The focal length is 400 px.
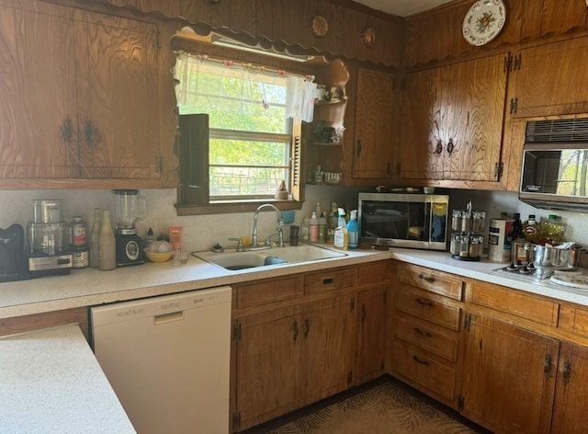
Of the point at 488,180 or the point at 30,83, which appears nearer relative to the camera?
the point at 30,83

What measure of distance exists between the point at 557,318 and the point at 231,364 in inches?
64.1

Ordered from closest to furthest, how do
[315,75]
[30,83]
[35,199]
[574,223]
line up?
[30,83] → [35,199] → [574,223] → [315,75]

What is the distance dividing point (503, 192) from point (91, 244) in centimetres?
260

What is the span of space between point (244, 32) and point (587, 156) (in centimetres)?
192

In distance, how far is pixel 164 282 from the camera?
1.84m

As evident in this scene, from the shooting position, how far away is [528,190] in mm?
2299

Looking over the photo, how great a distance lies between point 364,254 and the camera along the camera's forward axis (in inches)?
101

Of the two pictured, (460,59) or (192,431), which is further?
(460,59)

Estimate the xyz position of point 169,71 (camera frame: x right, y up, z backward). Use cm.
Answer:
(-62, 73, -200)

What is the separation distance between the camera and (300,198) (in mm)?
2979

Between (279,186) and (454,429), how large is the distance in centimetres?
191

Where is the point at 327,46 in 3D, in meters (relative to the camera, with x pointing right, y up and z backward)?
(0.21, 1.07, -2.52)

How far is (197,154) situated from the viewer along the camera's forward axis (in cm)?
244

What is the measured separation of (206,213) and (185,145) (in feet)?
1.45

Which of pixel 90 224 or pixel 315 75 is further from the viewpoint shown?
pixel 315 75

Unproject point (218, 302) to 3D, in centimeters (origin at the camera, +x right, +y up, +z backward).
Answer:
(-37, -42, -195)

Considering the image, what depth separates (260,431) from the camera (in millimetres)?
2268

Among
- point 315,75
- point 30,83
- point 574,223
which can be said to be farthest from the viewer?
point 315,75

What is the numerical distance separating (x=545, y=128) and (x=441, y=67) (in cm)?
82

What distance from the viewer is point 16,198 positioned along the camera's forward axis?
6.40ft

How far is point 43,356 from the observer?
136cm

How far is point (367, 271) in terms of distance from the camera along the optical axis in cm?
260
